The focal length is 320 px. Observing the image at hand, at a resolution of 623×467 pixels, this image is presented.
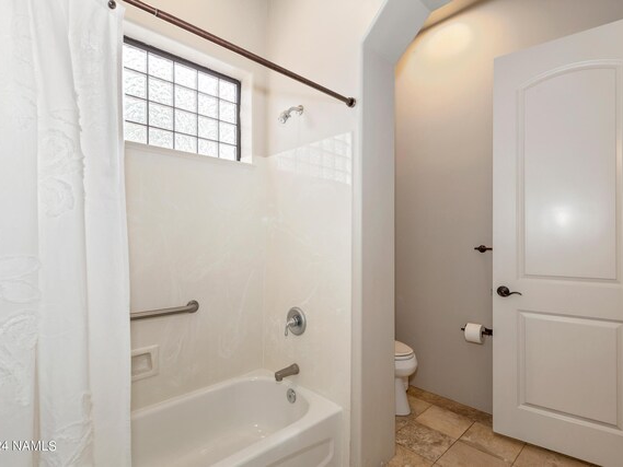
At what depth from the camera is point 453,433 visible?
1940mm

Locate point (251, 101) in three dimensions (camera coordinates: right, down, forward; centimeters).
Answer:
(-37, -83, 202)

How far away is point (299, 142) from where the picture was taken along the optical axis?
182cm

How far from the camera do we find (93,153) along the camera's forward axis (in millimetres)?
1057

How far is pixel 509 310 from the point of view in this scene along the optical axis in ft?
6.14

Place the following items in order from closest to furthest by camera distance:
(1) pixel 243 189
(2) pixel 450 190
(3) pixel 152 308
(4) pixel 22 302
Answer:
(4) pixel 22 302
(3) pixel 152 308
(1) pixel 243 189
(2) pixel 450 190

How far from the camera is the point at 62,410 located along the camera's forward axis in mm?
954

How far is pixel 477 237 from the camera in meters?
2.23

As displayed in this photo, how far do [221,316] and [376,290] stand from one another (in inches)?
35.7

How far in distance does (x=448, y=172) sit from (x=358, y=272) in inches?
52.9

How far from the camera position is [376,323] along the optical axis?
5.22 ft

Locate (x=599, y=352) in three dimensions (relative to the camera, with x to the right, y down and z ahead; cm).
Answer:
(146, 60, 160)

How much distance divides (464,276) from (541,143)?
0.97 meters

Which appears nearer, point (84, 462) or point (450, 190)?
point (84, 462)

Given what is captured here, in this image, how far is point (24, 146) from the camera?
3.03ft

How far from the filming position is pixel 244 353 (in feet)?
6.50

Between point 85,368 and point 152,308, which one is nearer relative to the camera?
point 85,368

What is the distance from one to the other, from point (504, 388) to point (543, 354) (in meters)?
0.31

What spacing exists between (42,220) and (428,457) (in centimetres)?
203

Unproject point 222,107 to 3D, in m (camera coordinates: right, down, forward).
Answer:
(-0.55, -0.79, 2.04)

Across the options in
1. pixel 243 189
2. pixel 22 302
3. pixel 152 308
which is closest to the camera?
pixel 22 302

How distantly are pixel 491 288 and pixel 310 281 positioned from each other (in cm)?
128
